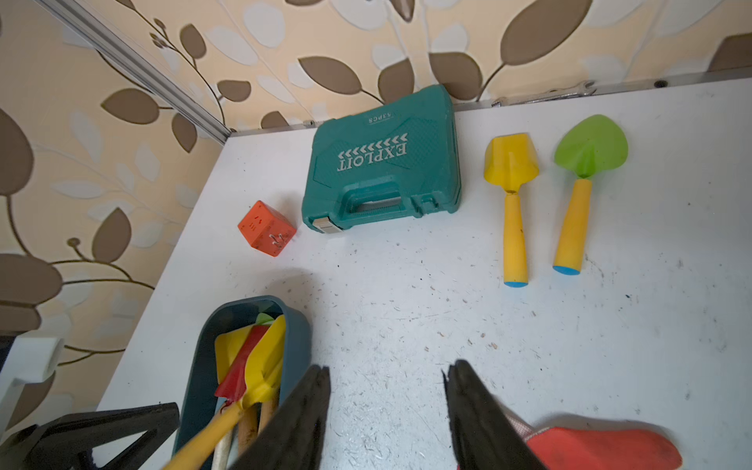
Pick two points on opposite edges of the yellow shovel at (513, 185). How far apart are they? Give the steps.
Real size ≈ 18.5 cm
Edge pixels: (505, 136), (528, 278)
Size in the image = √((528 - 505)² + (278 - 136)²) = 144 px
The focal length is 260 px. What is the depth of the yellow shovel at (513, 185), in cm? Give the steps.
Depth = focal length · real size / size in the image = 260 · 18.5 / 144 = 33.4 cm
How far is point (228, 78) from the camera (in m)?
0.544
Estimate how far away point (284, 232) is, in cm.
45.5
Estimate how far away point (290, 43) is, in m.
0.439
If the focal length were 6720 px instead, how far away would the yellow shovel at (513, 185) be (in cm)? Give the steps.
Depth = focal length · real size / size in the image = 6720 · 18.5 / 144 = 863.3 cm
